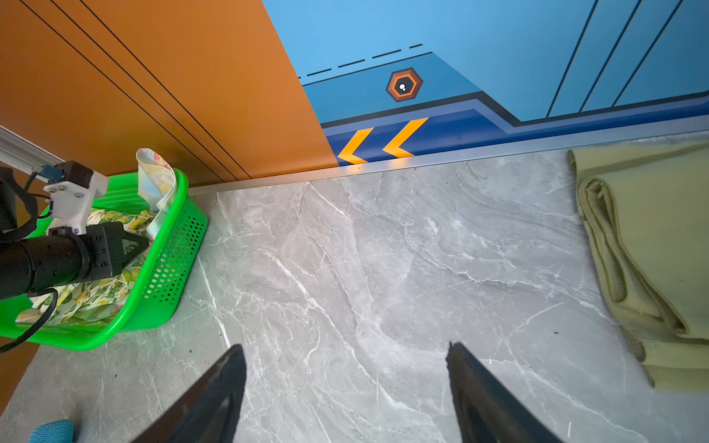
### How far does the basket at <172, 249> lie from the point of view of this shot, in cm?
~39.0 centimeters

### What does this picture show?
A grey marbled surface holds a green plastic basket of patterned cloth with a robot gripper over it on the left and a folded olive-green cloth on the right, in front of an orange and blue panel.

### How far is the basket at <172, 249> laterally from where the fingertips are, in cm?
left: 27.7 centimeters

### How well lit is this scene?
Bright and evenly lit

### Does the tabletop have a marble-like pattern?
Yes, it is grey with pale, marble-like veins.

